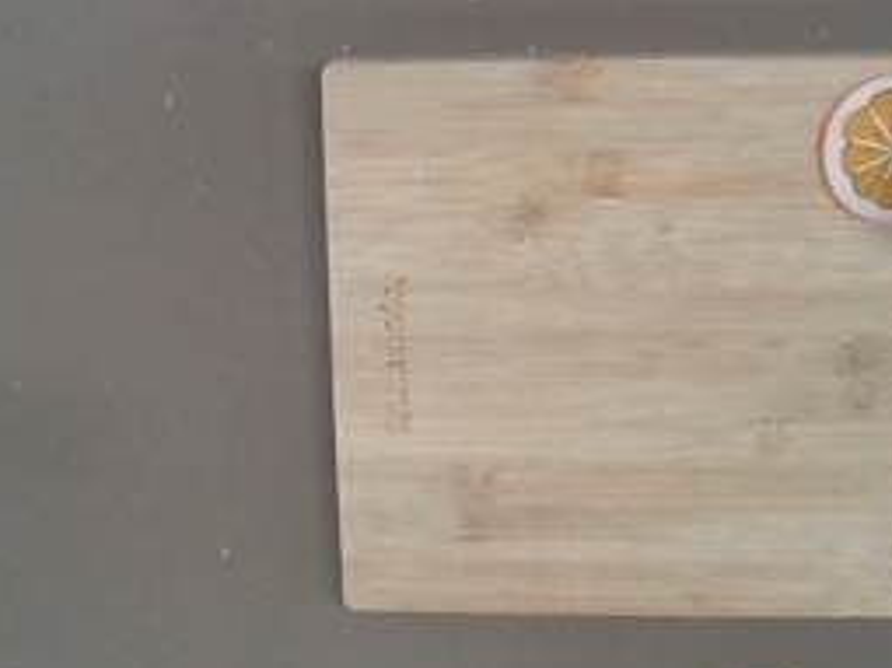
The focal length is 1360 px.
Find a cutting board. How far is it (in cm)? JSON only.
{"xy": [697, 337], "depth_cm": 54.9}
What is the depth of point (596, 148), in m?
0.532
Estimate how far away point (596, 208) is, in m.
0.538
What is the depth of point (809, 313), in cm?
54.3
